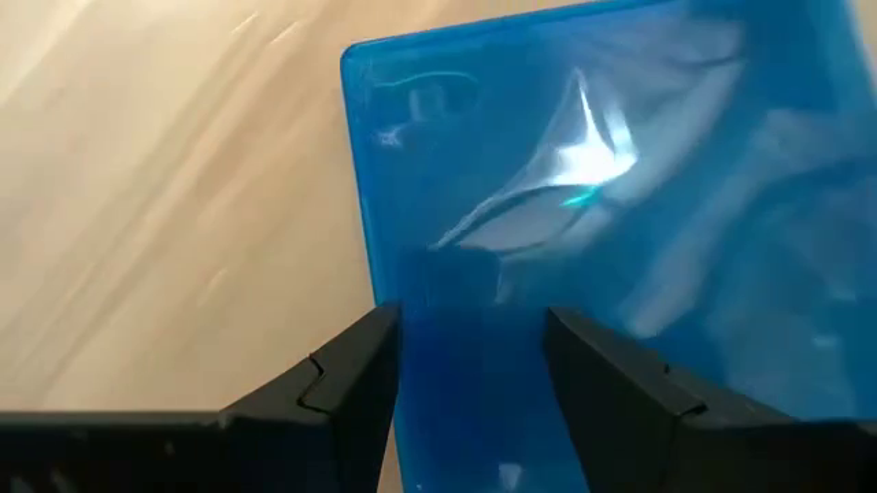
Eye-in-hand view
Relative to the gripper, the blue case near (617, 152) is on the right.
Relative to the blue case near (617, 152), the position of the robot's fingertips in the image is lower.
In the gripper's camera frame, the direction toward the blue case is up.
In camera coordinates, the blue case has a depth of 11.4 cm.
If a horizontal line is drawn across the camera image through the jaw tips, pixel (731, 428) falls below it.
